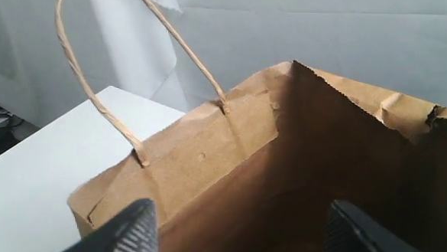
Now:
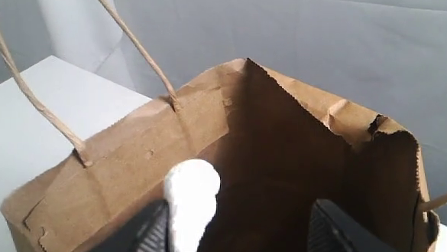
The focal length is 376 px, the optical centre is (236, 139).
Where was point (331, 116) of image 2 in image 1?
[384, 109]
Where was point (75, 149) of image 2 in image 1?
[134, 149]
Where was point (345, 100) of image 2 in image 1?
[399, 94]
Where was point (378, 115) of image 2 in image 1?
[436, 106]
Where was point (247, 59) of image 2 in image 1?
[294, 61]
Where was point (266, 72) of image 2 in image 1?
[313, 72]
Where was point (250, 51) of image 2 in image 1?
hidden
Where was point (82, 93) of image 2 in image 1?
[137, 118]
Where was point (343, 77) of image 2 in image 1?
[395, 87]
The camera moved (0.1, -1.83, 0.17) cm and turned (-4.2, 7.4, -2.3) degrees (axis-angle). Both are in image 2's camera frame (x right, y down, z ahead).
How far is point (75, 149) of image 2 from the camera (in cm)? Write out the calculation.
Same point in image 1: (134, 149)
Lens distortion: small
Corrected for the turn = (134, 149) rotated by (4.2, -7.4, 2.3) degrees = (80, 116)
Disparity in y = 116 - 149 = -33 px
Pixels from centre = 116 - 139 = -23 px
Depth = (focal length * move down - pixels from centre * move ahead) / disparity = (376 * (-1.83) - (-23) * 0.17) / (-33) = (-688.08 - (-3.91)) / (-33) = -684.17 / (-33) = 20.7 cm
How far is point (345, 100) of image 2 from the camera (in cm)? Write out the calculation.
Same point in image 1: (399, 94)
Lens distortion: small
Corrected for the turn = (399, 94) rotated by (4.2, -7.4, 2.3) degrees = (348, 74)
Disparity in y = 74 - 100 = -26 px
Pixels from centre = 74 - 139 = -65 px
Depth = (focal length * move down - pixels from centre * move ahead) / disparity = (376 * (-1.83) - (-65) * 0.17) / (-26) = (-688.08 - (-11.05)) / (-26) = -677.03 / (-26) = 26.0 cm
